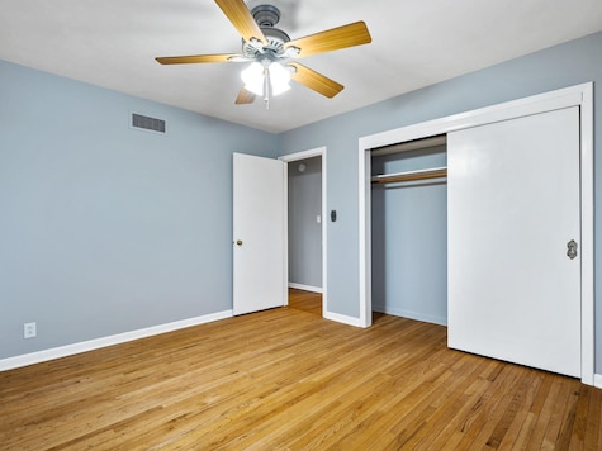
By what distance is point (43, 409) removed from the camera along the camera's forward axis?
6.95ft

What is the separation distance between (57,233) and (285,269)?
2.80m

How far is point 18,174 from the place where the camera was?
2804mm

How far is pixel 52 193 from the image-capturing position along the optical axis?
297cm

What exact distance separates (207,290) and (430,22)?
3.55 meters

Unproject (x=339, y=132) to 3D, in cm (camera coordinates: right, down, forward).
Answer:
(48, -118, 407)

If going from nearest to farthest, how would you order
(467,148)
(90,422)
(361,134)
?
(90,422) < (467,148) < (361,134)

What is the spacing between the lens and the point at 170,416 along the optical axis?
6.67ft

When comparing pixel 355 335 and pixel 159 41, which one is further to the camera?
pixel 355 335

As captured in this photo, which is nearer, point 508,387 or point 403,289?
point 508,387

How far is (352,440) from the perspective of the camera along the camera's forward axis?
1.78 meters

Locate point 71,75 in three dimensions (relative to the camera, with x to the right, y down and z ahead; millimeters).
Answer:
(-2144, -1403, 3015)

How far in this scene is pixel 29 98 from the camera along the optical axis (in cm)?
286

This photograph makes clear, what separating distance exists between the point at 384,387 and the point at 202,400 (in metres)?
1.31

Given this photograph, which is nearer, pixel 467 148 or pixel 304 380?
pixel 304 380

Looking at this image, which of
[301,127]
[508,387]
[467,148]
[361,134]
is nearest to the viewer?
[508,387]

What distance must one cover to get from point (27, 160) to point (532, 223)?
4.36 m

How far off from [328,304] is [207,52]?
3.08 meters

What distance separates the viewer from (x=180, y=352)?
10.0ft

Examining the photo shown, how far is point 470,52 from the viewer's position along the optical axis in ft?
8.64

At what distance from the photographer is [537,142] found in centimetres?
260

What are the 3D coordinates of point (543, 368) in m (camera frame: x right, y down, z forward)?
(1.95, 1.15, 2.58)

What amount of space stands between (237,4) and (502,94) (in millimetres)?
2397
